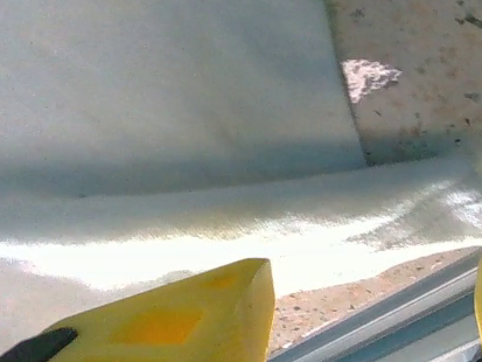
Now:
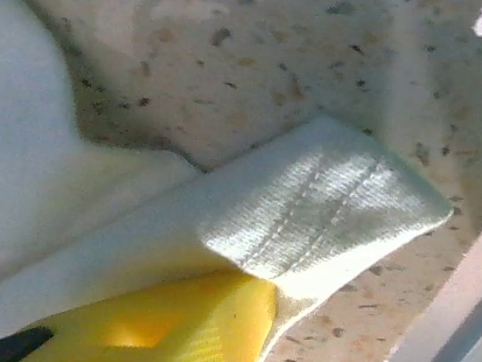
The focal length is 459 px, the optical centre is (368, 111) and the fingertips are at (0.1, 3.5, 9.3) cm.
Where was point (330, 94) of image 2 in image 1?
[435, 140]
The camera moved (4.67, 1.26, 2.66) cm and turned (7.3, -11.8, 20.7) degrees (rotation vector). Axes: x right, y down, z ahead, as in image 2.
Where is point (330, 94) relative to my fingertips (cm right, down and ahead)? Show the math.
Same point in image 1: (435, 140)
Lens distortion: small
Without the rotation = (435, 140) rotated by (-7.3, 11.8, -20.7) degrees = (553, 156)
Disparity in x = 553 − 330 = 223 px
Pixels from centre = 553 − 368 = 185 px
Depth = (focal length × move right − pixels from centre × move ahead) ÷ disparity = (459 × 4.67 − 185 × 2.66) ÷ 223 = (2143.53 − 492.1) ÷ 223 = 1651.43 ÷ 223 = 7.4 cm
Right of the camera = (x − centre x) × depth ÷ focal length = (330 − 368) × 7.4 ÷ 459 = -0.6 cm
Down from the camera = (y − centre y) × depth ÷ focal length = (94 − 111) × 7.4 ÷ 459 = -0.3 cm
Offset = (right, down, depth) − fingertips = (-0.6, -0.3, 7.4) − (0.1, 3.5, 9.3) = (-0.7, -3.8, -1.9) cm
Between the fingers? no
